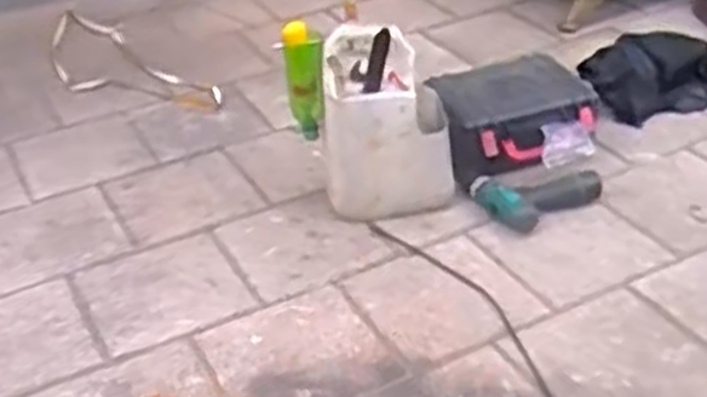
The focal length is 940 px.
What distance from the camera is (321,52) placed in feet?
4.692

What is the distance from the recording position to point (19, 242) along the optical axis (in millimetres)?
1566

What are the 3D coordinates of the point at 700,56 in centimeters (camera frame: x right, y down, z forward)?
(64.8, -26.6, 177.8)

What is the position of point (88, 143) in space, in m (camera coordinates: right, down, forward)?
(-0.510, -0.106, 1.809)

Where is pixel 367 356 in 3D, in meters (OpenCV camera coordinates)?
(0.020, 0.222, 1.324)

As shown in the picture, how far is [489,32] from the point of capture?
2150 millimetres

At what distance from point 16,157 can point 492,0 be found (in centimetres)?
118.6

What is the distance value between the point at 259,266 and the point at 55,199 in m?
0.439

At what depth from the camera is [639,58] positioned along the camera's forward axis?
173.9cm

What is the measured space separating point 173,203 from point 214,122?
315 mm

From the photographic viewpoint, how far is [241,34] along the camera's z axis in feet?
7.363

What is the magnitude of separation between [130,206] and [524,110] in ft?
2.290

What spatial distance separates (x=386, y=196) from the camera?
1540 mm

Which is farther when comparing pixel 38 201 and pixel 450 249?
pixel 38 201

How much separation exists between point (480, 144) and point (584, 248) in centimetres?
25.6

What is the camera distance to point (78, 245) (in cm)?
154.2

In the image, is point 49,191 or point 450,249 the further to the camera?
point 49,191

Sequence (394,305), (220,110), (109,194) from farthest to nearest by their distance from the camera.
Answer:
(220,110) → (109,194) → (394,305)

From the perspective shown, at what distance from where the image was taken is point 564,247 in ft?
4.809

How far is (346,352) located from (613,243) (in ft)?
1.469

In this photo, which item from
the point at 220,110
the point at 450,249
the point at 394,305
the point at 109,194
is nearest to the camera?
the point at 394,305

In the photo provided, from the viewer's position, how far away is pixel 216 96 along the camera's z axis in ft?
6.372

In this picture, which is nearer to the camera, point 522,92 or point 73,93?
point 522,92
